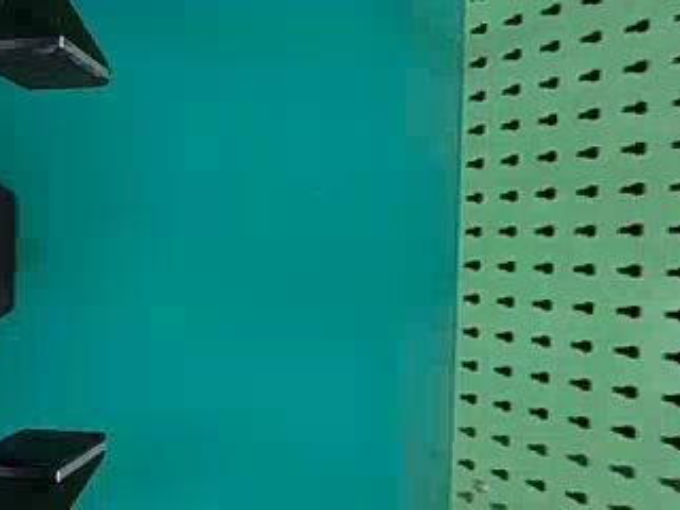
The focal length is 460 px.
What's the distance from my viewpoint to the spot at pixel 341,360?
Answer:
about 532 millimeters
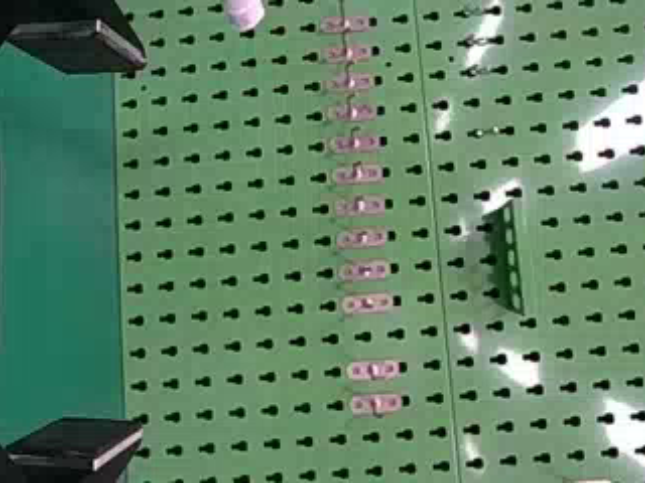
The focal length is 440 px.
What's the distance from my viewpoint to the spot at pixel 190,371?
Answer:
about 685 millimeters
